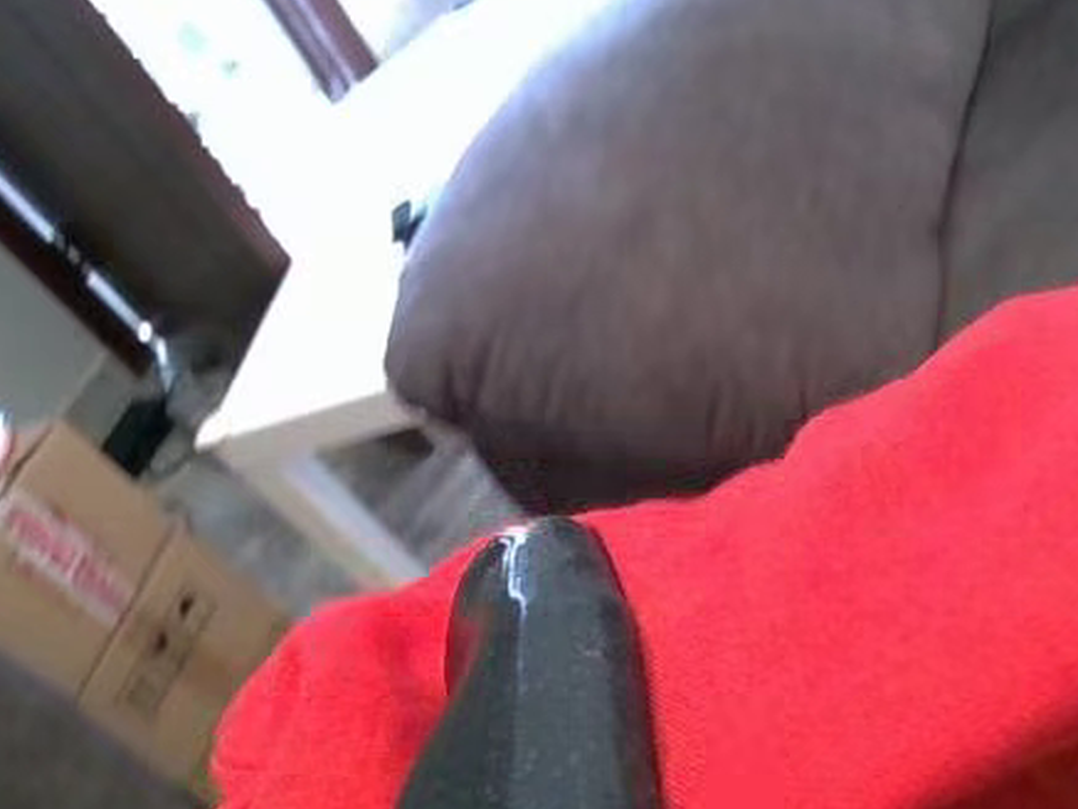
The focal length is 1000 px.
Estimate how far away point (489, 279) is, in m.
0.478
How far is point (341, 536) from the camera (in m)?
1.108
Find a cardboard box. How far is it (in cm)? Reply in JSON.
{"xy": [45, 578], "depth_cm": 100.1}
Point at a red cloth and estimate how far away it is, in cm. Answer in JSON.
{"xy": [1022, 603], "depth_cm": 6.0}
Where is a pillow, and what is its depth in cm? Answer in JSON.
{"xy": [677, 252], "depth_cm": 45.0}
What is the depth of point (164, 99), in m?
1.072
